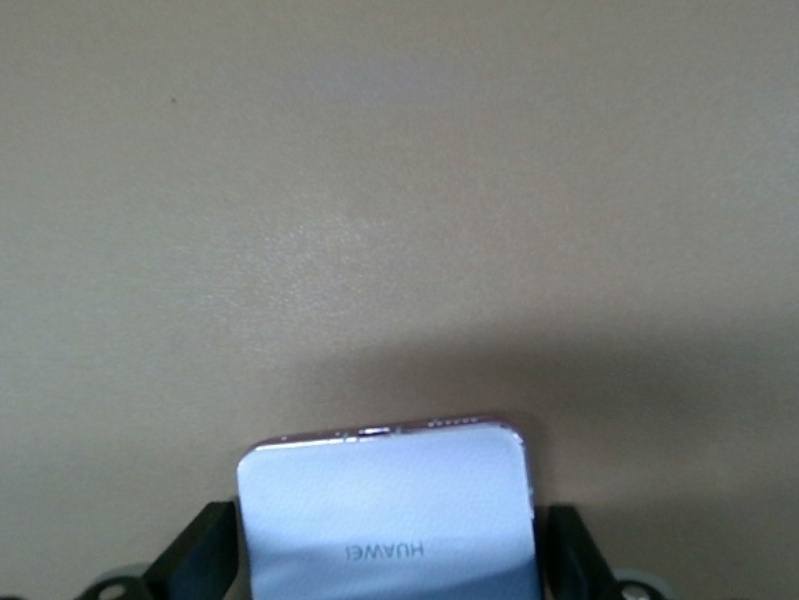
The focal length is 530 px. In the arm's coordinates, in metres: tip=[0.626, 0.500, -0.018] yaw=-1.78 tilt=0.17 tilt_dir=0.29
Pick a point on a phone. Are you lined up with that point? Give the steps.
Phone: at (391, 544)
Where the gripper would land: (398, 519)
Gap right in the picture: about 0.002 m
Gap up in the picture: about 0.004 m
Picture right, in the arm's axes = (cos(yaw), sin(yaw)) = (cos(-1.78), sin(-1.78)) = (-0.208, -0.978)
Picture up, in the arm's axes = (-sin(yaw), cos(yaw)) = (0.978, -0.208)
Move = gap right * picture right + gap up * picture up = 0.002 * (-0.208, -0.978) + 0.004 * (0.978, -0.208) = (0.003, -0.003) m
Target = tip + move = (0.626, 0.500) + (0.003, -0.003) = (0.629, 0.497) m
Length of the move = sqrt(0.003^2 + (-0.003)^2) = 0.004 m
Lined up (within 0.02 m)? 0.004 < 0.02, so yes
